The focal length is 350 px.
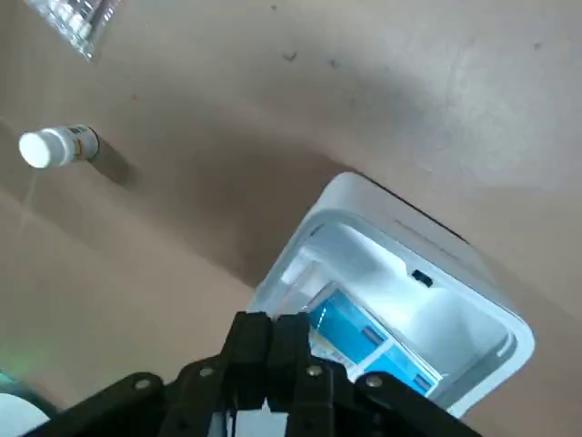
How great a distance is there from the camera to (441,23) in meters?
0.248

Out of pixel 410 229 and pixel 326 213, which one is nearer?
pixel 326 213

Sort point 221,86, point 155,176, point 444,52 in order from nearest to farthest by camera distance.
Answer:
point 444,52
point 221,86
point 155,176

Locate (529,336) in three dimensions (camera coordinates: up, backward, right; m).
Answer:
(-0.061, -0.188, 0.127)

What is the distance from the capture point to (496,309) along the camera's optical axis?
18.5cm

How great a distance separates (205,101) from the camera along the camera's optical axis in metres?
0.307

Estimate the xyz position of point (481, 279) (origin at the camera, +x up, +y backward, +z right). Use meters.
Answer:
(-0.036, -0.217, 0.116)

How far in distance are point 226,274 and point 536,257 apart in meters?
0.284

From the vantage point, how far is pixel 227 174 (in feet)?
1.072

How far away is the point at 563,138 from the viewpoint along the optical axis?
0.842ft

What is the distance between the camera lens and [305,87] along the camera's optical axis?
28.5 cm

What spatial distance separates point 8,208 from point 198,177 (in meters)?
0.250

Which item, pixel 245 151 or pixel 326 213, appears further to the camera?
pixel 245 151

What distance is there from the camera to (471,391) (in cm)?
21.3

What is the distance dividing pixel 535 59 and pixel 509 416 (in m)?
0.331

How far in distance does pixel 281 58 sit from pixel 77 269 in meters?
0.335

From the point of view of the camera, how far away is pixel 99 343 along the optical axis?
451 mm
